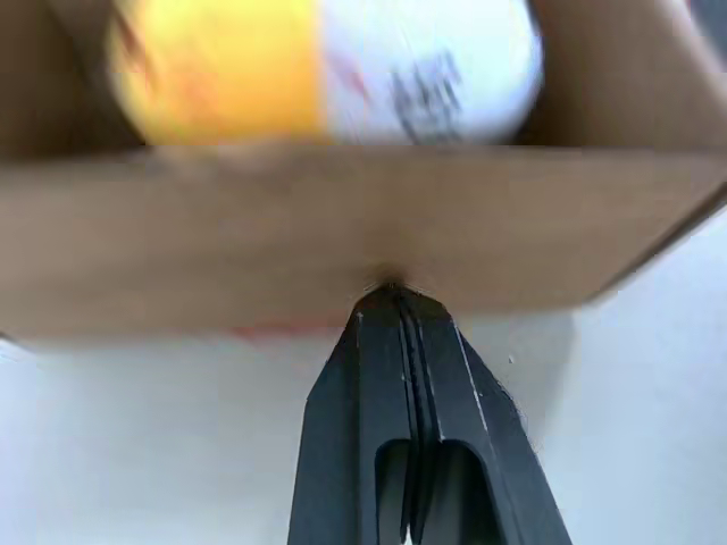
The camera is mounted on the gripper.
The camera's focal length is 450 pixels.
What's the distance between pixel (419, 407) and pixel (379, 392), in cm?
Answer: Approximately 0.6 cm.
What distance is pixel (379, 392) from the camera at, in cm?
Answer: Roughly 6.2 cm.
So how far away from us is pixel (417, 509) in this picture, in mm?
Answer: Estimated at 62 mm.
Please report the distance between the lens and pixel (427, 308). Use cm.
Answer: That's 7.6 cm.
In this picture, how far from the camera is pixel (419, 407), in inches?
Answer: Estimated at 2.4 in.
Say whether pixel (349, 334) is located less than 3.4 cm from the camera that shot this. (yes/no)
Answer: no
